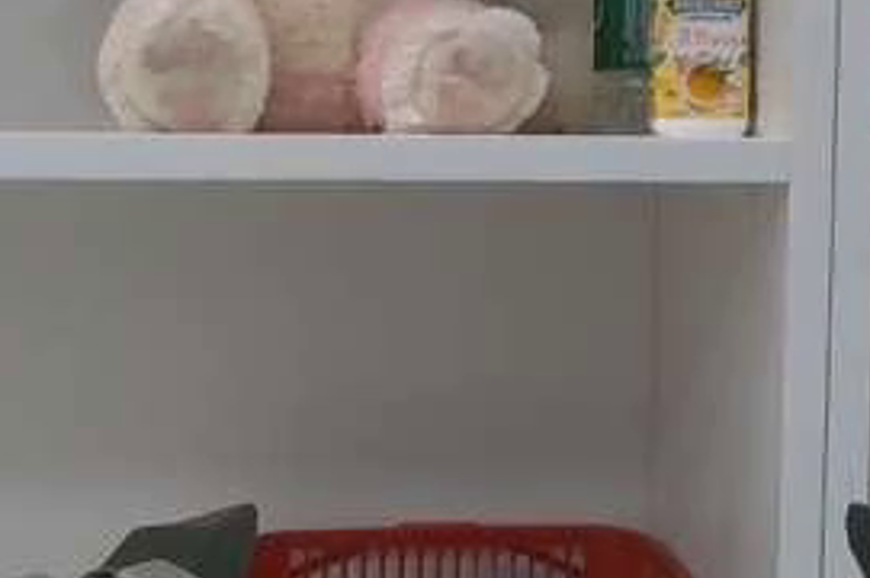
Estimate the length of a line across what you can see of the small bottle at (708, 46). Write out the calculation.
Real span ≈ 4.4 cm
Edge pixels: (650, 46), (752, 46)
Span in pixels = 752 - 650 = 102 px
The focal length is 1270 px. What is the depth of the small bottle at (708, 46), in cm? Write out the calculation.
Depth = focal length · real span / span in pixels = 1270 · 4.4 / 102 = 54.8 cm
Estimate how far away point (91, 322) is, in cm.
72.6
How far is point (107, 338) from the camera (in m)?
0.728
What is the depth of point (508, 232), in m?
0.747
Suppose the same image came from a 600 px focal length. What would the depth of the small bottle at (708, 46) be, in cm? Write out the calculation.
Depth = focal length · real span / span in pixels = 600 · 4.4 / 102 = 25.9 cm
